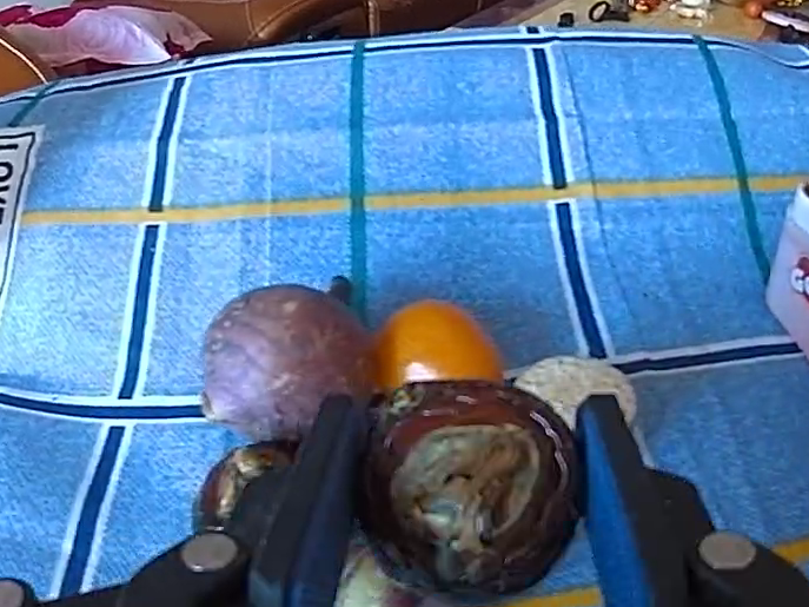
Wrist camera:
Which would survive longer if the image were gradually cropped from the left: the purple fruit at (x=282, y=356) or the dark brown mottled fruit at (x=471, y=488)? the dark brown mottled fruit
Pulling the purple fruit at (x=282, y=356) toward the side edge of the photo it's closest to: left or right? left
